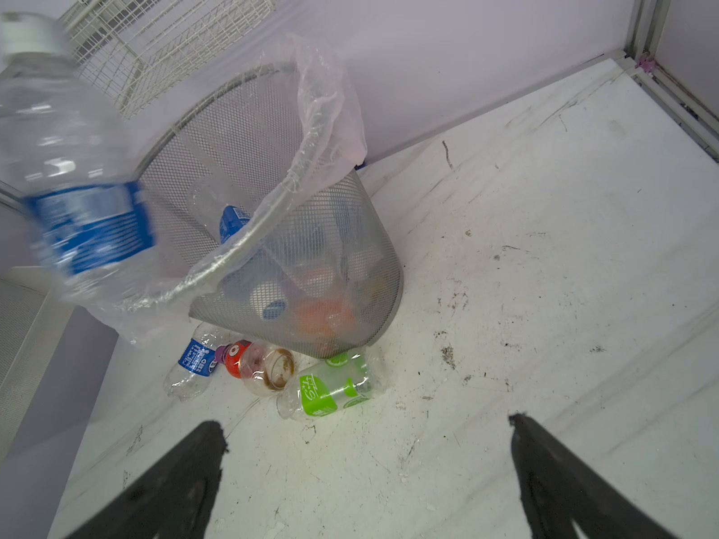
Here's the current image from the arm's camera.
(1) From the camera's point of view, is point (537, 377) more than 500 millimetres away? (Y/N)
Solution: N.
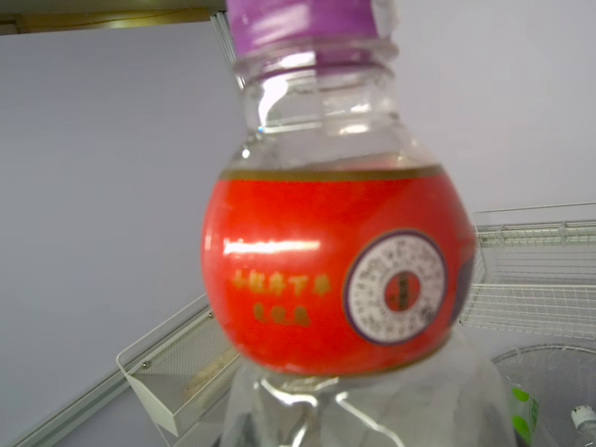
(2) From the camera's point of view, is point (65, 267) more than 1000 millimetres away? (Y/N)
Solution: N.
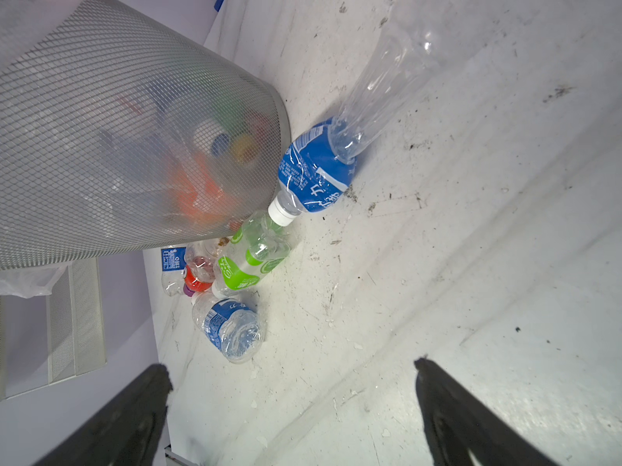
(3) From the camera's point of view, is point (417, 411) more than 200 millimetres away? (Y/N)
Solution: Y.
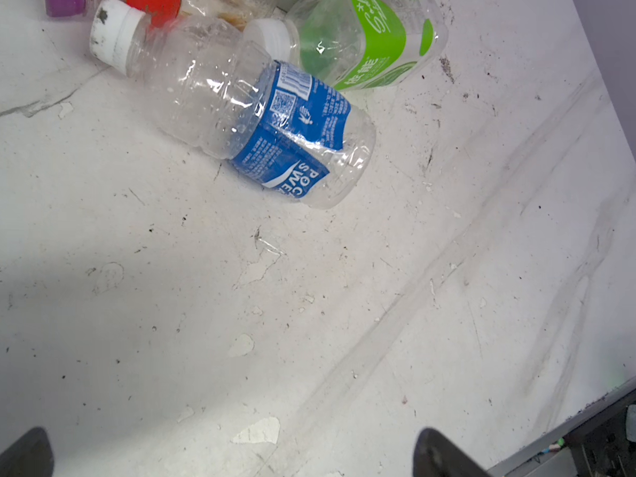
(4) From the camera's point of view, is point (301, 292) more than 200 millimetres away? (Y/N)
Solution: Y.
